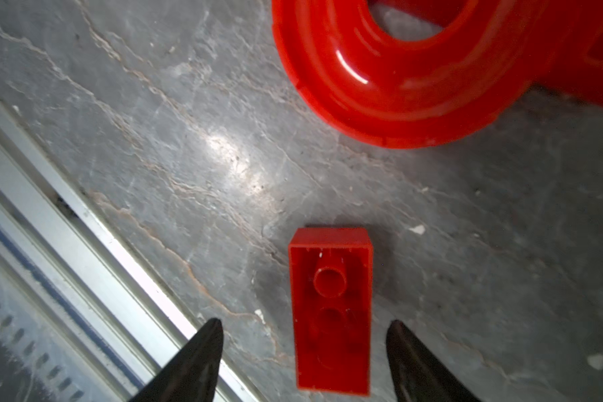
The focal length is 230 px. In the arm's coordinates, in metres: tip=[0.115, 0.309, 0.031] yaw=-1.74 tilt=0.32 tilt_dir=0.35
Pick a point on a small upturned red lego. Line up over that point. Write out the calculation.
Small upturned red lego: at (331, 310)
Spot straight below the gripper: (305, 326)
Offset right in the image ≈ 0.010 m
Offset up in the image ≈ 0.005 m
Image right, in the arm's axes = (cos(yaw), sin(yaw)) = (cos(-1.74), sin(-1.74)) = (-0.168, -0.986)
Image up, in the arm's axes = (-sin(yaw), cos(yaw)) = (0.986, -0.168)
Move = offset right * image right + offset up * image up = 0.010 * (-0.168, -0.986) + 0.005 * (0.986, -0.168) = (0.003, -0.011) m
Goal = tip + move = (0.115, 0.309) + (0.003, -0.011) = (0.118, 0.298) m
Length of the move = sqrt(0.003^2 + (-0.011)^2) = 0.011 m
Lined up to begin with (within 0.02 m)? 0.011 < 0.02, so yes
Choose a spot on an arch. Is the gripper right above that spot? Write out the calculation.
Arch: at (398, 87)
Spot straight below the gripper: (305, 326)
Offset right in the image ≈ 0.033 m
Offset up in the image ≈ 0.089 m
Image right, in the arm's axes = (cos(yaw), sin(yaw)) = (cos(-1.74), sin(-1.74)) = (-0.168, -0.986)
Image up, in the arm's axes = (-sin(yaw), cos(yaw)) = (0.986, -0.168)
Move = offset right * image right + offset up * image up = 0.033 * (-0.168, -0.986) + 0.089 * (0.986, -0.168) = (0.082, -0.047) m
Goal = tip + move = (0.115, 0.309) + (0.082, -0.047) = (0.197, 0.262) m
Length of the move = sqrt(0.082^2 + (-0.047)^2) = 0.095 m
Lined up (within 0.02 m)? 0.095 >= 0.02, so no
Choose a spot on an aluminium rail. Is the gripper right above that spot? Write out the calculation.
Aluminium rail: at (85, 244)
Spot straight below the gripper: (305, 326)
Offset right in the image ≈ -0.134 m
Offset up in the image ≈ 0.020 m
Image right, in the arm's axes = (cos(yaw), sin(yaw)) = (cos(-1.74), sin(-1.74)) = (-0.168, -0.986)
Image up, in the arm's axes = (-sin(yaw), cos(yaw)) = (0.986, -0.168)
Move = offset right * image right + offset up * image up = -0.134 * (-0.168, -0.986) + 0.020 * (0.986, -0.168) = (0.042, 0.129) m
Goal = tip + move = (0.115, 0.309) + (0.042, 0.129) = (0.157, 0.438) m
Length of the move = sqrt(0.042^2 + 0.129^2) = 0.136 m
Lined up (within 0.02 m)? 0.136 >= 0.02, so no
